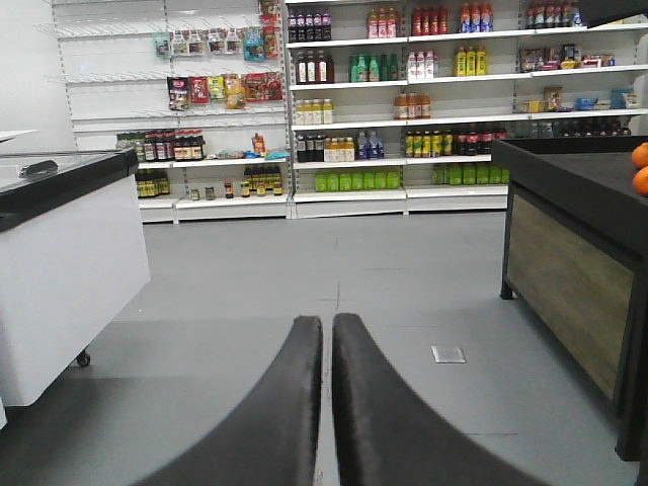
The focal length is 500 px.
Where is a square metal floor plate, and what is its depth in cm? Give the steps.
Location: (443, 353)
Edge pixels: (433, 354), (463, 354)
Size in pixels = 463 - 433 = 30 px
Real size: about 11.1 cm
Distance = focal length * real size / size in pixels = 500 * 11.1 / 30 = 185.0 cm
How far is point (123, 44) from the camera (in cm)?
396.4
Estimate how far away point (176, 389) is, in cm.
179.2
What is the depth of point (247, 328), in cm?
220.4
